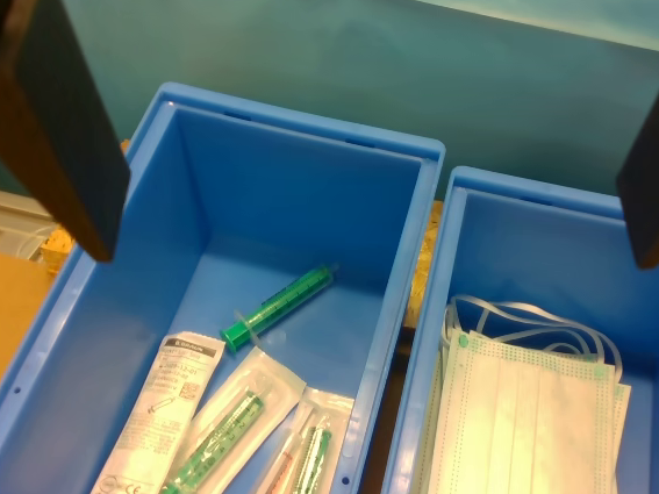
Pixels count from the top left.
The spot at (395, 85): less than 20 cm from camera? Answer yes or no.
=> no
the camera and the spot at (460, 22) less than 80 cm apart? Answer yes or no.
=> yes
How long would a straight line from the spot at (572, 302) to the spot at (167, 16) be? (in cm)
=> The 3D distance between the spot at (572, 302) and the spot at (167, 16) comes to 28.8 cm.
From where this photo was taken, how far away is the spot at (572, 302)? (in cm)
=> From where the picture was taken, the spot at (572, 302) is about 39.7 cm away.
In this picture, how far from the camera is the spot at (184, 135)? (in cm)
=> The spot at (184, 135) lies at roughly 39.4 cm from the camera.
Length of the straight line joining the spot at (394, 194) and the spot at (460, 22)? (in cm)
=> Straight-line distance, the spot at (394, 194) to the spot at (460, 22): 9.9 cm.
